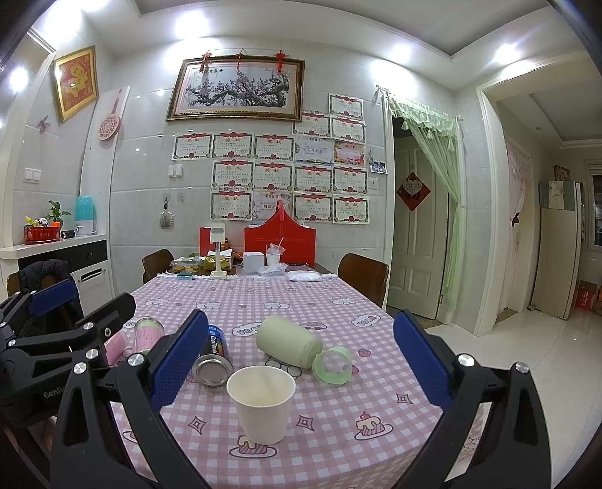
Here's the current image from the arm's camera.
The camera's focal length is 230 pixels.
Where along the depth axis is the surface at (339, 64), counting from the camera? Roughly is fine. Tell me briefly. From where the picture was taken, the surface at (339, 64) is about 146cm away.
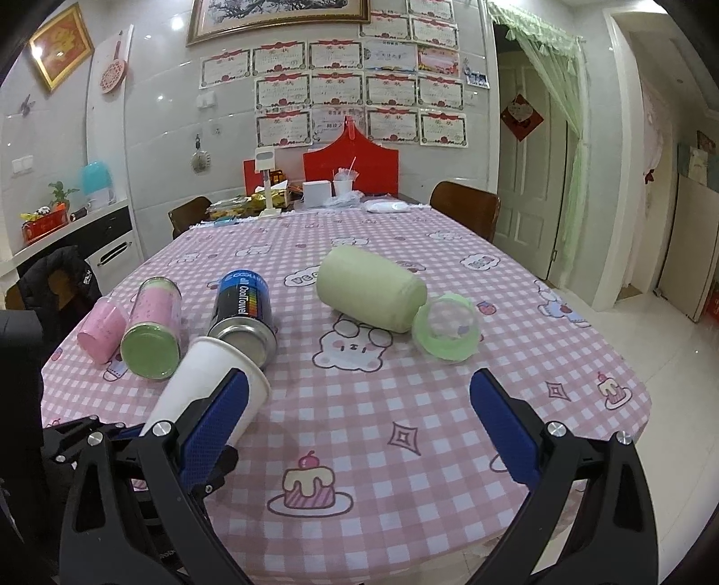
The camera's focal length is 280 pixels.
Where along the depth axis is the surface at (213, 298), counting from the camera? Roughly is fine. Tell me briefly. From where the picture was taken, the surface at (213, 298) is about 38cm away.
